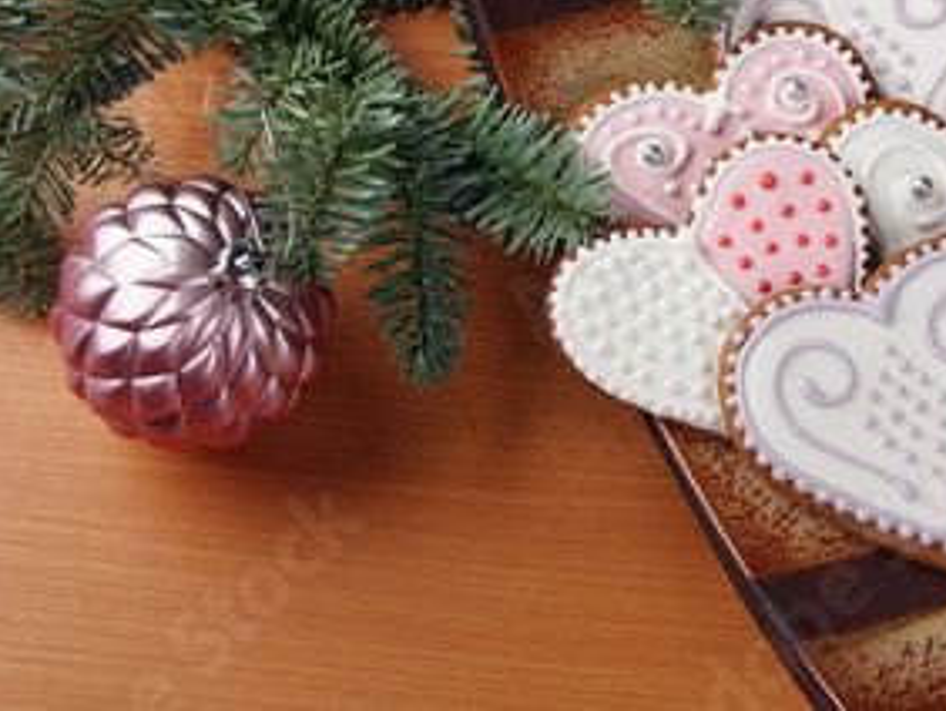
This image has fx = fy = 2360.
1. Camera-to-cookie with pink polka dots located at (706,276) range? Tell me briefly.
It's 51.1 cm away.
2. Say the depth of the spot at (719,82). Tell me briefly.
I'd estimate 53.3 cm.
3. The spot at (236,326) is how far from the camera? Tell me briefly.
Estimated at 50.7 cm.
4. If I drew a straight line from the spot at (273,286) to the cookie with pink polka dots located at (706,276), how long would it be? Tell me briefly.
Somewhere around 9.4 cm.
